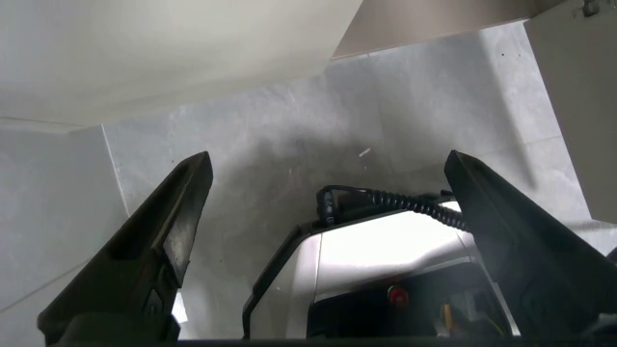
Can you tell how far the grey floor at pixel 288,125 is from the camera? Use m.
0.633
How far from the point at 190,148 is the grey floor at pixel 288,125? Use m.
0.198
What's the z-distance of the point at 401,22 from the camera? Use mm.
514
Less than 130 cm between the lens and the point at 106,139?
Yes.
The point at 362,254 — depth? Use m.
0.432
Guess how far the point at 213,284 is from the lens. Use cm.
66.7
